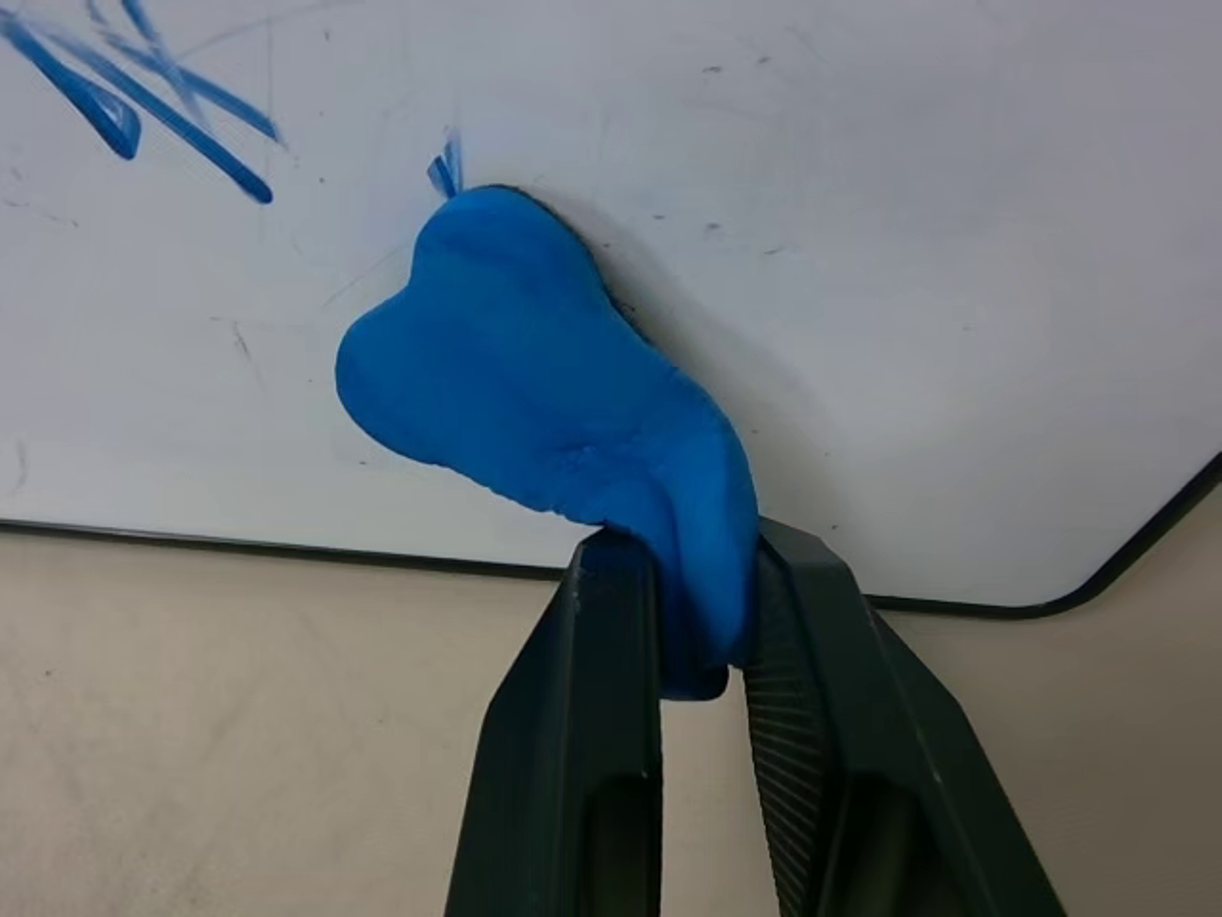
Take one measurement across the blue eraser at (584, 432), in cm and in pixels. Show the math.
Physical span ≈ 5.5 cm
Opposite edges: (409, 279), (751, 578)
Apparent span = sqrt((751 - 409)^2 + (578 - 279)^2) = 454 px
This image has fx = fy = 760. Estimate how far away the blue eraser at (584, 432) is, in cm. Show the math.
Depth = focal length * physical span / apparent span = 760 * 5.5 / 454 = 9.2 cm
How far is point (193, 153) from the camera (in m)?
0.095
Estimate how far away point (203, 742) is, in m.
0.145
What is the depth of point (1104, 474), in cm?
12.2
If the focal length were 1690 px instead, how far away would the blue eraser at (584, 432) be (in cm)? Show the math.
Depth = focal length * physical span / apparent span = 1690 * 5.5 / 454 = 20.5 cm
